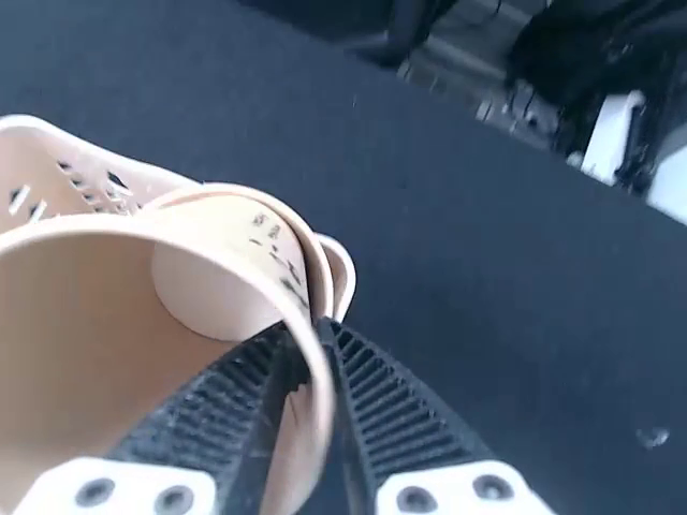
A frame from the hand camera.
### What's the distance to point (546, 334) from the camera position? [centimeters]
33.6 cm

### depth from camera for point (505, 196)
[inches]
14.0 in

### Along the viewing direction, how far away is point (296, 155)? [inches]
13.6 in

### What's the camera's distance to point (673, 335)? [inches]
13.6 in

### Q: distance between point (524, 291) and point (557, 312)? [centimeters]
2.7 cm

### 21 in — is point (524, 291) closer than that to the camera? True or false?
true

